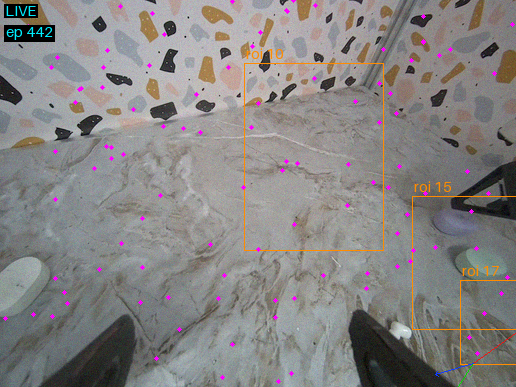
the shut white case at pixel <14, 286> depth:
0.238 metres.
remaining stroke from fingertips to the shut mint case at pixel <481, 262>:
0.181 metres.
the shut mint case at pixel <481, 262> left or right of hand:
Right.
